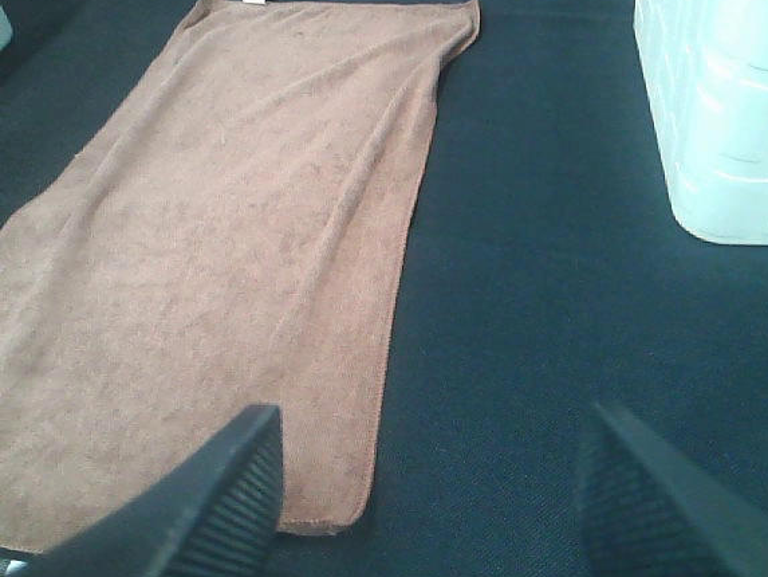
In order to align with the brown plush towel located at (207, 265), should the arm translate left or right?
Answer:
left
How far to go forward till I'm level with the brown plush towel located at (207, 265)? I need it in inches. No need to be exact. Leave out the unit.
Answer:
14
